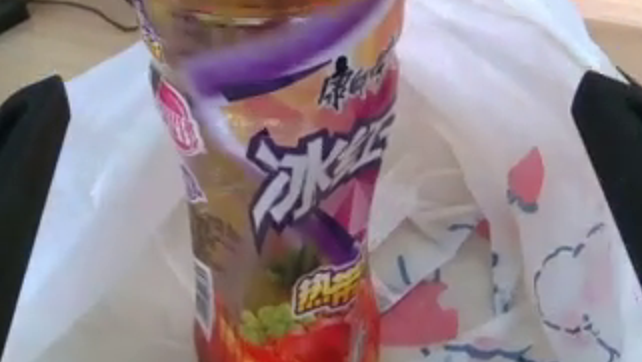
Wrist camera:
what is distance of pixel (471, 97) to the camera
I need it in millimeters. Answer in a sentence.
Pixel (471, 97) lies at roughly 260 mm from the camera.
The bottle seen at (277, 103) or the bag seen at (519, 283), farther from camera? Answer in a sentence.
Depth comparison of the bottle seen at (277, 103) and the bag seen at (519, 283): the farther is the bag.
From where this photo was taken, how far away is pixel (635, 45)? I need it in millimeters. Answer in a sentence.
The range from the camera to pixel (635, 45) is 411 mm.
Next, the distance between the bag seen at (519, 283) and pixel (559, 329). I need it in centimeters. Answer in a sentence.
The estimated distance from pixel (559, 329) to the bag seen at (519, 283) is 2.6 cm.
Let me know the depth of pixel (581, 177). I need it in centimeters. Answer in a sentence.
Relative to the camera, pixel (581, 177) sits at a depth of 24.9 cm.
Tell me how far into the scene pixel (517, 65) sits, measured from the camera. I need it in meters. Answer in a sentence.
In this image, the depth of pixel (517, 65) is roughly 0.237 m.
